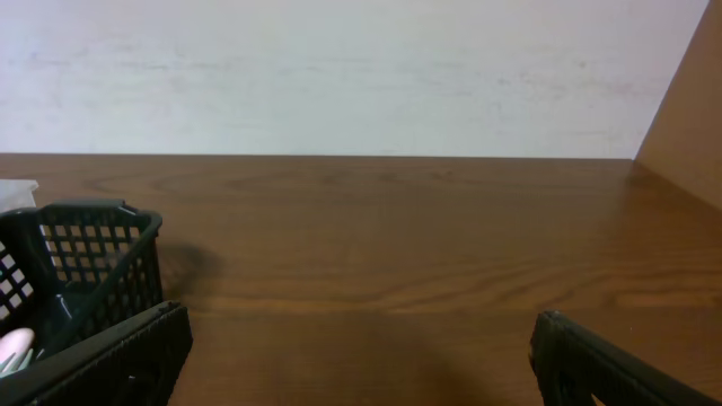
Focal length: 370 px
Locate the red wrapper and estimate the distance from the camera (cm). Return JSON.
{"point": null, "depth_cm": null}
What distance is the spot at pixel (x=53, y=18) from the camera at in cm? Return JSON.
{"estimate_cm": 49.1}
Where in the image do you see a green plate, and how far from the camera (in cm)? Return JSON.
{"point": null, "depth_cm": null}
